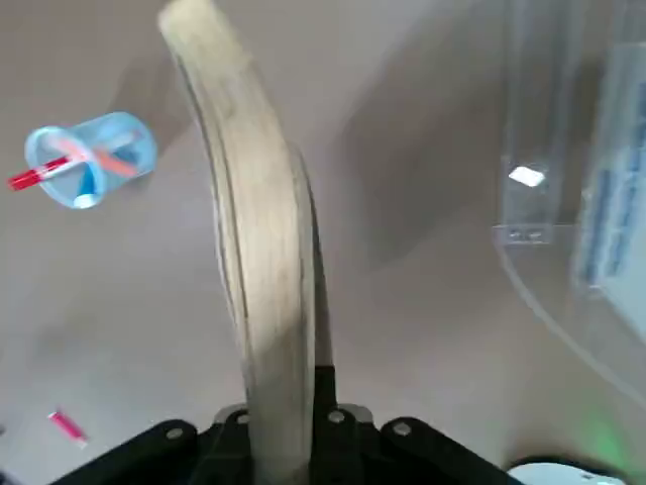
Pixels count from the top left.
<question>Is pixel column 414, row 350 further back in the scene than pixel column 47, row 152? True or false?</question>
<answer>True.</answer>
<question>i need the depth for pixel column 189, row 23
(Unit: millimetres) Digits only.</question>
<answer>88</answer>
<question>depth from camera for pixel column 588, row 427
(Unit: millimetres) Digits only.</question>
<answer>514</answer>
